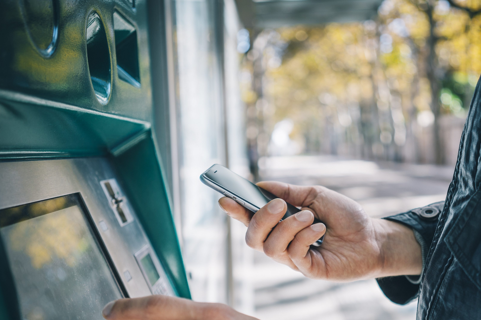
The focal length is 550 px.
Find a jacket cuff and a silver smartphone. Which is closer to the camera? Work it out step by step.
Jacket cuff: pixel (423, 237), depth ≈ 54.9 cm
Silver smartphone: pixel (244, 192), depth ≈ 48.5 cm
Compare the depths: 48.5 < 54.9
Closer to the camera: silver smartphone
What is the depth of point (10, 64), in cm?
28.3
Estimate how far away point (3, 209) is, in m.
0.31
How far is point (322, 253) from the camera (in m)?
0.55
